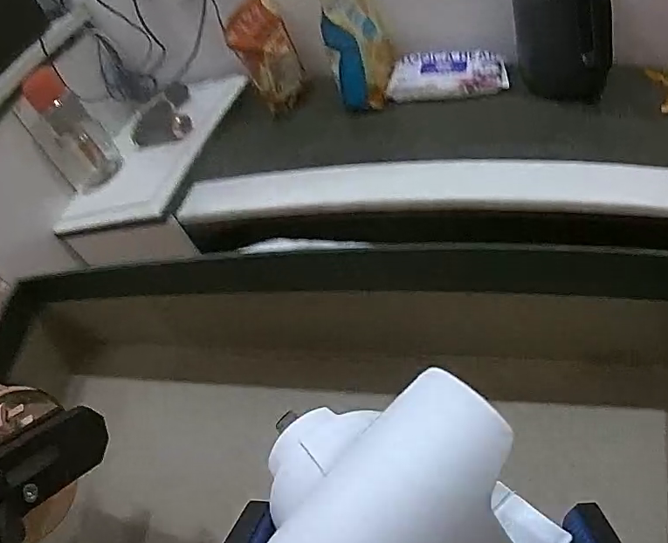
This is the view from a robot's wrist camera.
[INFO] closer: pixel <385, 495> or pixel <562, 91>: pixel <385, 495>
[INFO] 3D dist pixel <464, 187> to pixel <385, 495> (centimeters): 65
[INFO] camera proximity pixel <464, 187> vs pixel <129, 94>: pixel <464, 187>
